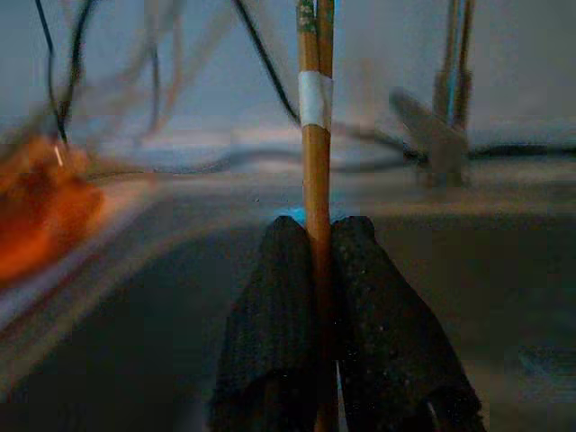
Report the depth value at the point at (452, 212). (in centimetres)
Approximately 28.0 centimetres.
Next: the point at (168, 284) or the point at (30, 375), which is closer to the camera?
The point at (30, 375).
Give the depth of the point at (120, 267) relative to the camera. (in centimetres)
Approximately 25.1 centimetres.
